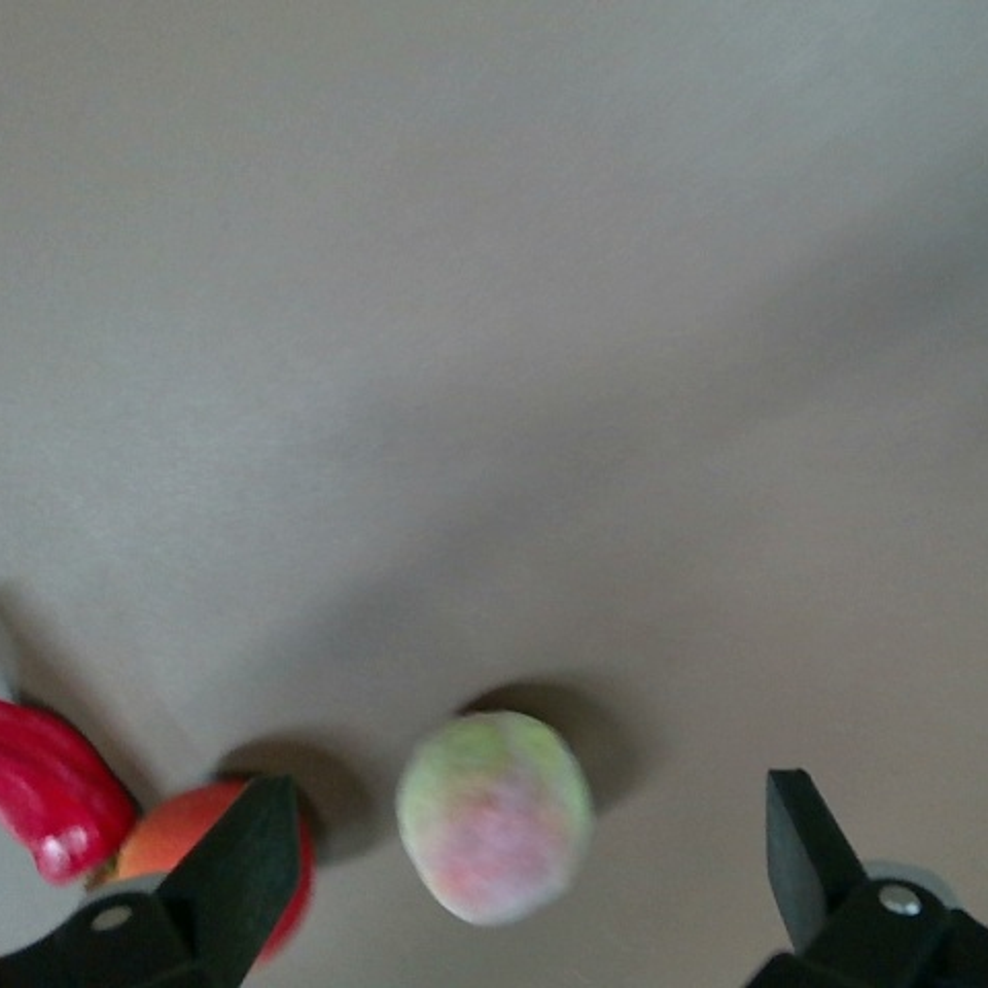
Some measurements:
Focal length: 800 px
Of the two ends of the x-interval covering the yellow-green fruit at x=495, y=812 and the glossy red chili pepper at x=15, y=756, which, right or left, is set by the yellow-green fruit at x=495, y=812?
right
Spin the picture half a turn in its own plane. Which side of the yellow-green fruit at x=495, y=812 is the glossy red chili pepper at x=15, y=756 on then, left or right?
right
